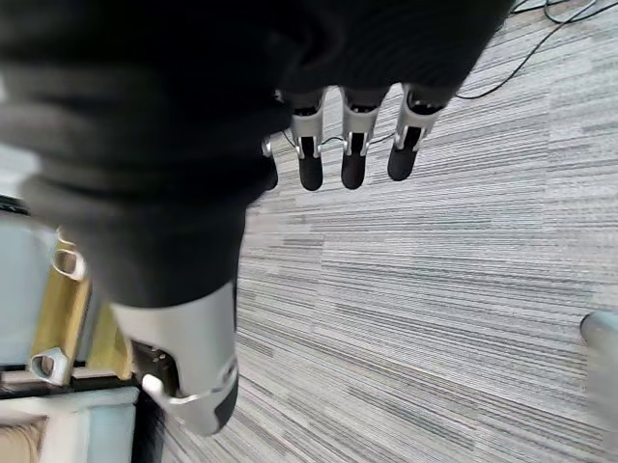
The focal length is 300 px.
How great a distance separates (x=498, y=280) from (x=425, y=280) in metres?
0.14

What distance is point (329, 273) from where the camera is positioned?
0.85 metres

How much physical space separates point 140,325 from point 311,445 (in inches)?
34.22

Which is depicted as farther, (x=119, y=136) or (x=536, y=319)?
(x=536, y=319)

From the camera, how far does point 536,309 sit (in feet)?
1.69

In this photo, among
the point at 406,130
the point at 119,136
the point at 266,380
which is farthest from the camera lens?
the point at 266,380

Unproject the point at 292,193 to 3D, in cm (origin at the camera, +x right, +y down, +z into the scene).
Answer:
(-0.8, -17.9, 102.2)

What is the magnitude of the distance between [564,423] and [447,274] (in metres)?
0.29

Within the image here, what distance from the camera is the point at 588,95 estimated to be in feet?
1.71

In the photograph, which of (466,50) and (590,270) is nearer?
(466,50)

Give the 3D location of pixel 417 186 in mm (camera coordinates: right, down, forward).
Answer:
(291, -141, 717)

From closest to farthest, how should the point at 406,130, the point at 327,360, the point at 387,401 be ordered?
the point at 406,130 → the point at 387,401 → the point at 327,360

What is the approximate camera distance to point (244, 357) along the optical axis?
102.6 centimetres

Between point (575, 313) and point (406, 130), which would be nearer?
point (406, 130)

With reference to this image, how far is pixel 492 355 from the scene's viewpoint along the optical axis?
0.54 meters

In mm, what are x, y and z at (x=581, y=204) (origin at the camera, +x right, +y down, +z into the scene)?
(478, -70, 501)

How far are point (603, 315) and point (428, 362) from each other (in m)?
0.29

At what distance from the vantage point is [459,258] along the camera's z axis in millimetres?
619

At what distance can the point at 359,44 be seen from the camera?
0.188 ft

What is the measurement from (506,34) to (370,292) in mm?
635

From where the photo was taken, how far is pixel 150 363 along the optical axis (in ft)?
0.23

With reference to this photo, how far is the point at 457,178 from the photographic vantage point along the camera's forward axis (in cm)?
65.5

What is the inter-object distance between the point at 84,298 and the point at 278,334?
0.64 metres
